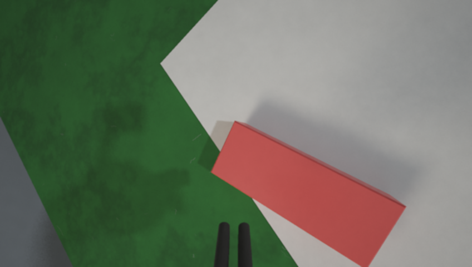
**Forward distance along the tool axis, fingertips to the spot at pixel (380,47)?
A) 152 millimetres
B) 86 millimetres
C) 270 millimetres**
B)

**Along the approach vector, what's the offset from the TCP to the block seen at (309,192)?
A) 31 millimetres
B) 22 millimetres
C) 44 millimetres
D) 61 millimetres**
C)

**The block seen at (309,192), relative to the gripper: left side or right side?
A) right
B) left**
A)

**Across and up/down, how far is the spot at pixel (380,47) from where the TCP is pointing?
A) 113 millimetres left; 100 millimetres up
B) 113 millimetres right; 100 millimetres up
C) 113 millimetres left; 100 millimetres down
D) 113 millimetres right; 100 millimetres down**
B)

**On which side, left or right, of the fingers is the spot at pixel (370,43)?
A) left
B) right**
B)

**Looking through the gripper camera, what's the vertical distance between the gripper's aim line and the spot at pixel (370,43)?
A) 103 millimetres up
B) 103 millimetres down**
A)

**How far apart are the fingertips and the spot at pixel (236,77)?
A) 219 millimetres
B) 144 millimetres
C) 95 millimetres
D) 63 millimetres**
B)

**How far forward must the end effector still travel before its fingertips come level with the spot at pixel (370,43)?
A) 152 millimetres
B) 53 millimetres
C) 89 millimetres**
C)

